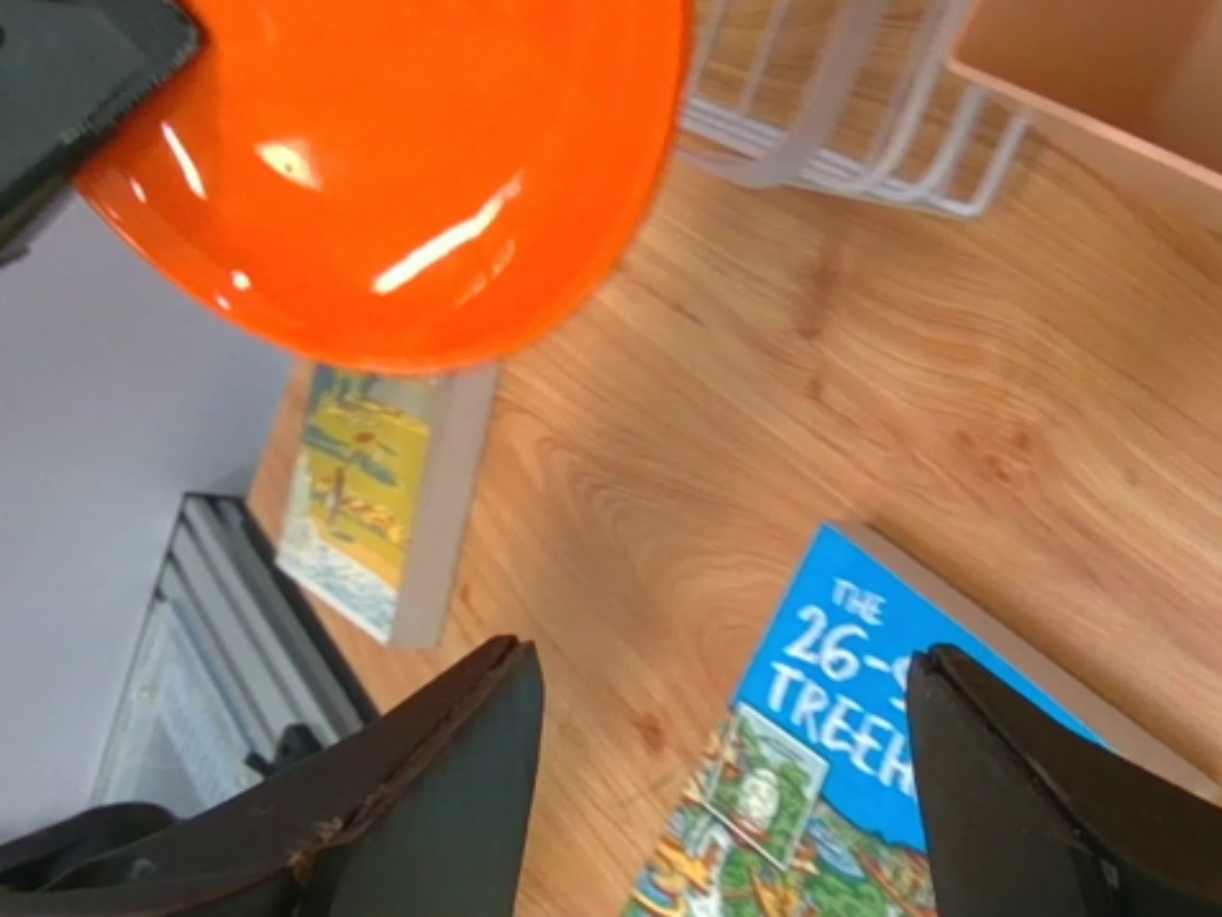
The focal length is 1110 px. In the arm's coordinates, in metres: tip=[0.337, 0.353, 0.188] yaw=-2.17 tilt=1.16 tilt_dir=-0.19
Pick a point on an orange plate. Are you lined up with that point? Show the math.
Orange plate: at (382, 178)
Where the gripper would land if lowered straight down: (1188, 667)
Error right in the picture ≈ -0.086 m
Error up in the picture ≈ 0.095 m
Picture right, in the arm's axes = (cos(yaw), sin(yaw)) = (cos(-2.17), sin(-2.17)) = (-0.564, -0.826)
Picture up, in the arm's axes = (-sin(yaw), cos(yaw)) = (0.826, -0.564)
Move = error right × picture right + error up × picture up = -0.086 × (-0.564, -0.826) + 0.095 × (0.826, -0.564) = (0.127, 0.017) m
New position = tip + move = (0.337, 0.353) + (0.127, 0.017) = (0.464, 0.370) m
Length of the move = √(0.127² + 0.017²) = 0.128 m
Lined up (within 0.02 m)? 0.128 ≥ 0.02, so no
